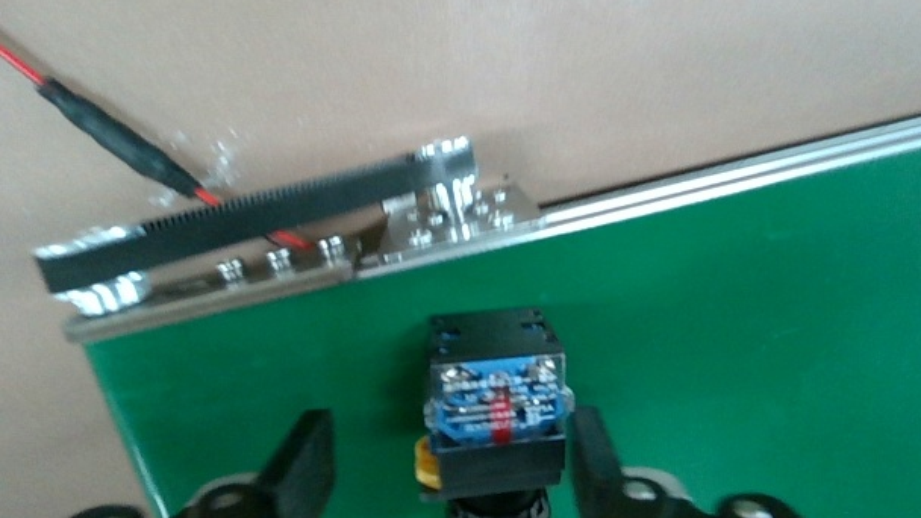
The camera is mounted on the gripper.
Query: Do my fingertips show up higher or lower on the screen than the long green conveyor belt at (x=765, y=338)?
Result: The fingertips are lower in the photo.
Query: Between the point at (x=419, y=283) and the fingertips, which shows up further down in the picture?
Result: The fingertips are further down in the picture.
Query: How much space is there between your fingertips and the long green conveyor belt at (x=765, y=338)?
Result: Looks like 10.0 cm.
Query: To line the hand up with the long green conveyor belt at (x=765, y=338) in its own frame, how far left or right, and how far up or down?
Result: You'd move 9.5 cm to the right and 2.2 cm up.
